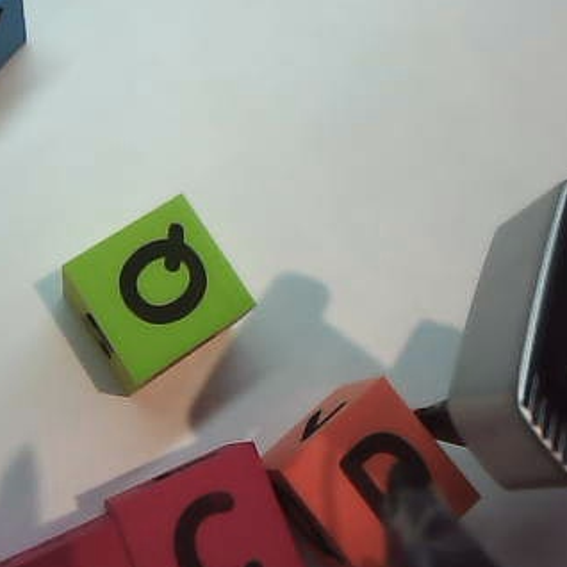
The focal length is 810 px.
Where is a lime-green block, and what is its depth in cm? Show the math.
Position in the image: (154, 289)
Opposite edges: (116, 234), (193, 348)
Size in pixels = √((193 − 116)² + (348 − 234)²) = 138 px
Physical size ≈ 4.8 cm
Distance from the camera = focal length × physical size / size in pixels = 810 × 4.8 / 138 = 28.2 cm
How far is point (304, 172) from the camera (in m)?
0.365
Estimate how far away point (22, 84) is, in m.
0.358
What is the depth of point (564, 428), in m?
0.186
